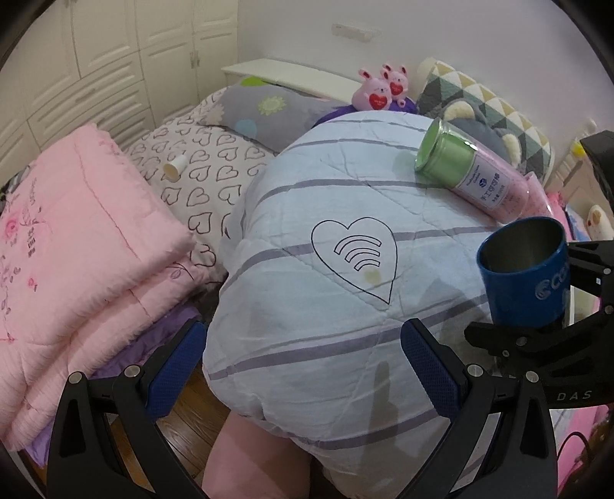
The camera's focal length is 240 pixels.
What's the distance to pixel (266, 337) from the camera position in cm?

13.5

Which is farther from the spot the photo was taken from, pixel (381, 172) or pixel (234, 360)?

pixel (381, 172)

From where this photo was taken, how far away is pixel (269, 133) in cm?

86.1

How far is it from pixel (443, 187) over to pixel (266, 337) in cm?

23.1

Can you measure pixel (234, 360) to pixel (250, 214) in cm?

12.4

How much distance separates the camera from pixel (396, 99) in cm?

67.7

